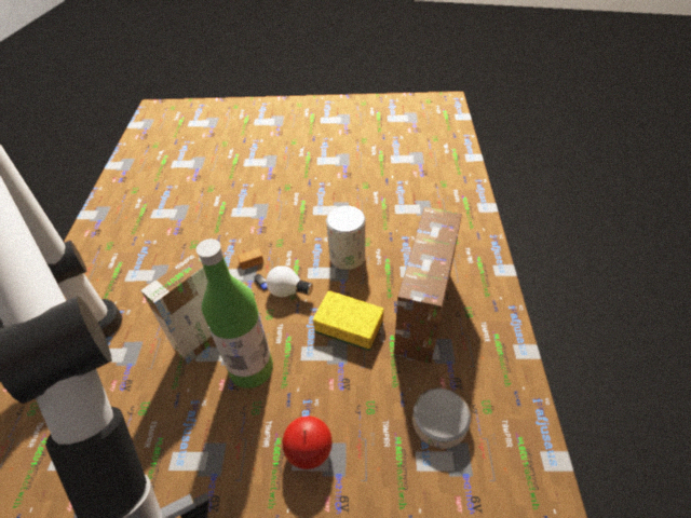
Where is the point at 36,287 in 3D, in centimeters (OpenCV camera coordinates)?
(-23.3, 2.2, 36.8)

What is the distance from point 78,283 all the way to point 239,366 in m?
0.305

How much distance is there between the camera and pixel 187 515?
44.6 centimetres

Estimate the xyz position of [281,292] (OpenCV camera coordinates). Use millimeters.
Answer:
(-119, 63, 905)

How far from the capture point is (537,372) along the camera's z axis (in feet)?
2.665

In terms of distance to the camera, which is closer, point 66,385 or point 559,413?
point 66,385

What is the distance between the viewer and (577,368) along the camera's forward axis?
1503 millimetres

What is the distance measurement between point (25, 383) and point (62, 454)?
0.066 m

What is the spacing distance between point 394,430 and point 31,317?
55.1 cm

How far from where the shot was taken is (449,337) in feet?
2.836

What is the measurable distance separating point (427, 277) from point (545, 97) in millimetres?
2209

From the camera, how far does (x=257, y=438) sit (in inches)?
29.70

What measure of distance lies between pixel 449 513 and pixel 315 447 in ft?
0.675

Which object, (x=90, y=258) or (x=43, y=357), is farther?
(x=90, y=258)

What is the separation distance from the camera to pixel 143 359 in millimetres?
856

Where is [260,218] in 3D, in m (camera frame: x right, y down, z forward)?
(-0.189, -0.090, 1.089)

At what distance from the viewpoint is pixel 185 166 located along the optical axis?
1227 mm

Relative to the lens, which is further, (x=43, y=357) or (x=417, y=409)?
(x=417, y=409)

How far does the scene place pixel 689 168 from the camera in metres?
2.123

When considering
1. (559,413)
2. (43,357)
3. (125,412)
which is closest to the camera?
(43,357)

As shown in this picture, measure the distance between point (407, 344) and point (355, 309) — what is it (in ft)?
0.376

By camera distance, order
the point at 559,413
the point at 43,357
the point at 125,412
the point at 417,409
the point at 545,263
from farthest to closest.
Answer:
the point at 545,263 > the point at 559,413 > the point at 125,412 > the point at 417,409 > the point at 43,357

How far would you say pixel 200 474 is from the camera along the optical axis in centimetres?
72.2
